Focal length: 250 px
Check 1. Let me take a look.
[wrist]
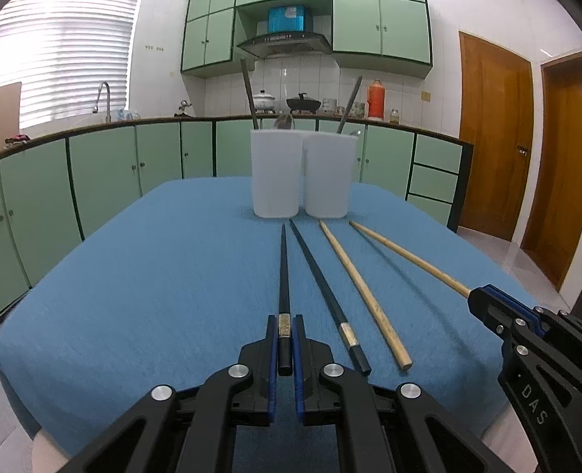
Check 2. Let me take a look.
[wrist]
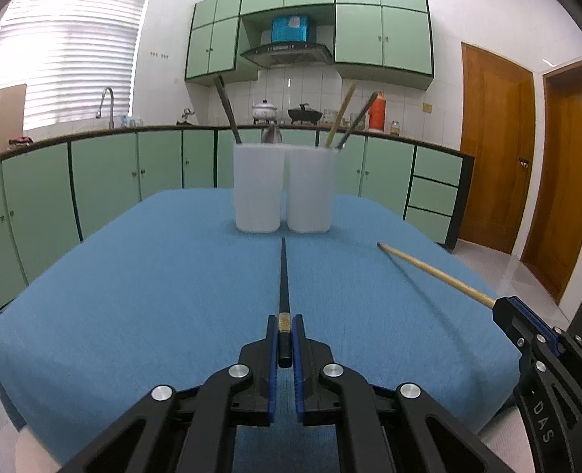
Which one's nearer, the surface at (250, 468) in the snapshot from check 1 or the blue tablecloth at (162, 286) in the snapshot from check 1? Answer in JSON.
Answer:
{"answer": "surface at (250, 468) in the snapshot from check 1"}
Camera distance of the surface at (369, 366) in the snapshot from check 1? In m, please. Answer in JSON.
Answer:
{"answer_m": 0.125}
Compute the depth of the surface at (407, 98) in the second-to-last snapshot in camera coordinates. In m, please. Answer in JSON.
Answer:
{"answer_m": 1.847}
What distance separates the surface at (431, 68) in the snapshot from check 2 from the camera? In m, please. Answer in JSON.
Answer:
{"answer_m": 1.343}
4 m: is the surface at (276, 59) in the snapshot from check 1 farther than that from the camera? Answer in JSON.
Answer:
{"answer": false}
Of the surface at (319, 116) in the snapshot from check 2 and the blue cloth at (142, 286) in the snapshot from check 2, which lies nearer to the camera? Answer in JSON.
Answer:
{"answer": "blue cloth at (142, 286) in the snapshot from check 2"}
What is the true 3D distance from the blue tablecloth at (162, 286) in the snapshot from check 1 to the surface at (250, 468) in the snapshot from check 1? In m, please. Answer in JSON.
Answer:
{"answer_m": 0.159}
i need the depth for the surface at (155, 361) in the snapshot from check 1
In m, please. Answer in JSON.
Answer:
{"answer_m": 0.119}
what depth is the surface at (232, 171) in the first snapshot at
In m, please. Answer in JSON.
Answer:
{"answer_m": 2.141}
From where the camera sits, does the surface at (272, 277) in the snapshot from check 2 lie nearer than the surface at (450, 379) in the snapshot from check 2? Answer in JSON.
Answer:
{"answer": false}
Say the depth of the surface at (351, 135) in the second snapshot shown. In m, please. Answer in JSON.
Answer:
{"answer_m": 1.683}
